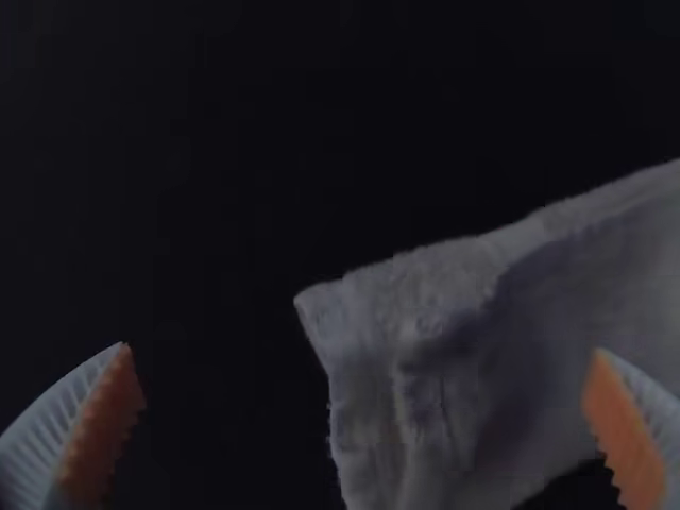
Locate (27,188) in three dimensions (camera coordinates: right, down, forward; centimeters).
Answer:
(-14.7, -3.3, 21.1)

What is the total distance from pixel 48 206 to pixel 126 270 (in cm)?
4.9

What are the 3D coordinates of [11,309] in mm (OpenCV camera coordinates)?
(-142, 18, 193)

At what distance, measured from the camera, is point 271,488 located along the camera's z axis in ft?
0.65

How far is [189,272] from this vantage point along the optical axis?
21.1 cm

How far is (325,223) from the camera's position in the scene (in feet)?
0.73

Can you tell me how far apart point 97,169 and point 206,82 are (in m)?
0.06

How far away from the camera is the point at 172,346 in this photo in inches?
7.98

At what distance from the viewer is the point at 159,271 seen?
0.686ft

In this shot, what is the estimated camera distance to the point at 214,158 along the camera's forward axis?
0.23 metres

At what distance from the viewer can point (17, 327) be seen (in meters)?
0.19

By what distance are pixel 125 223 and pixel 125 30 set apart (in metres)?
0.10

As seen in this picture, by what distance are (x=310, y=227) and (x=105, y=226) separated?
0.08m

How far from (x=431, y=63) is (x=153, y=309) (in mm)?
152

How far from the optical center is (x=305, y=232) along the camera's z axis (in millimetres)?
223

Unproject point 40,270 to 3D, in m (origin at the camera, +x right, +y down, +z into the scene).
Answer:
(-0.130, 0.002, 0.201)

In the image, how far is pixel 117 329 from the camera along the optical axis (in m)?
0.20
